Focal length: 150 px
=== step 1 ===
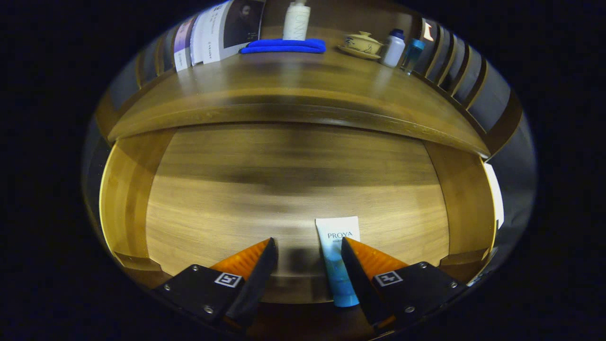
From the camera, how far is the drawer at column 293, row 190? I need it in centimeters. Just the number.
17.9
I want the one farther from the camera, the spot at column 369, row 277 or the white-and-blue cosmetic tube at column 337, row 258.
white-and-blue cosmetic tube at column 337, row 258
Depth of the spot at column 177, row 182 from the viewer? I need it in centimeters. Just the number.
16.4
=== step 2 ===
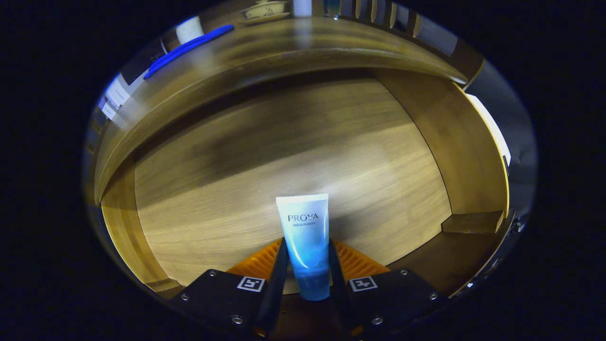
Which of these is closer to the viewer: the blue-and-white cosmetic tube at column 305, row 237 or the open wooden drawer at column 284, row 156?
blue-and-white cosmetic tube
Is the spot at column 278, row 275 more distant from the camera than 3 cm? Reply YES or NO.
YES
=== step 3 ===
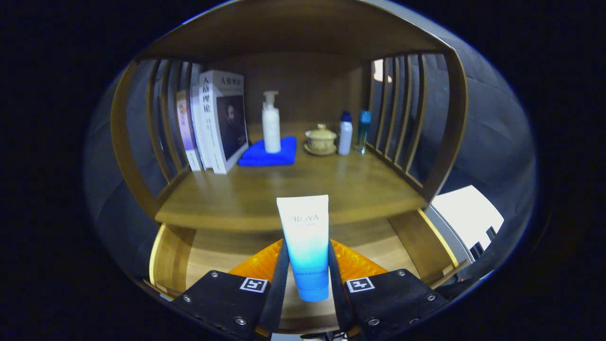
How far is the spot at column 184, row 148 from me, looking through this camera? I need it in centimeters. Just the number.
28.5
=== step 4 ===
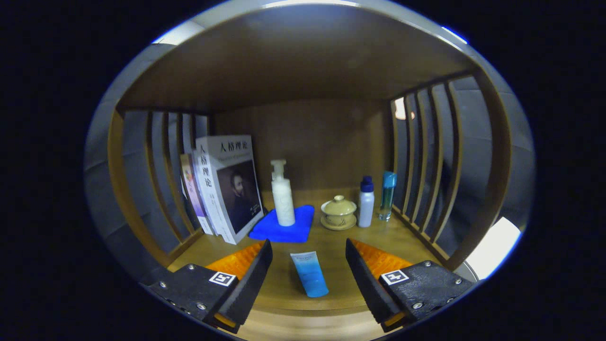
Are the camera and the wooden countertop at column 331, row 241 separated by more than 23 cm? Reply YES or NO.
YES
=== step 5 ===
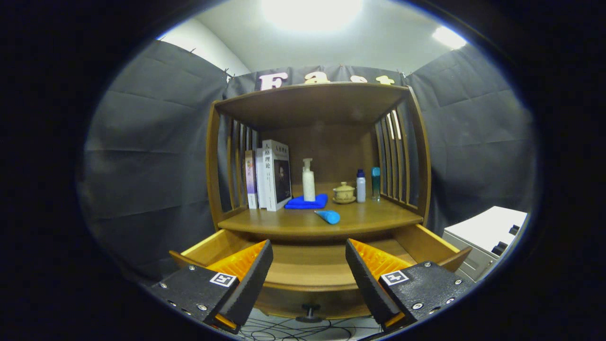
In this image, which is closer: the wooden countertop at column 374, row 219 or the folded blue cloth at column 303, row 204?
wooden countertop
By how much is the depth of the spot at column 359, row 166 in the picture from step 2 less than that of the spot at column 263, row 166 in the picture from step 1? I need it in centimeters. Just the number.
3.4
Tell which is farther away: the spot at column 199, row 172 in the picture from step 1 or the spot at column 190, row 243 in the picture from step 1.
spot at column 199, row 172 in the picture from step 1
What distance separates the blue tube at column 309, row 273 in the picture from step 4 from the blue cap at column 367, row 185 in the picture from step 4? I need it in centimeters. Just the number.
23.0
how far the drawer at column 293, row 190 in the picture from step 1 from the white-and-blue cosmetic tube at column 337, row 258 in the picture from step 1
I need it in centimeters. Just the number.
10.1
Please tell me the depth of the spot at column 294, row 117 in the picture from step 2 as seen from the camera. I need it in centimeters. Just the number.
17.0
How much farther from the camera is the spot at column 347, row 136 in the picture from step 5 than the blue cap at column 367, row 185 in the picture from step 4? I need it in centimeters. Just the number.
32.5
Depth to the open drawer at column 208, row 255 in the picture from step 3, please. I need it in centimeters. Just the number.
24.1
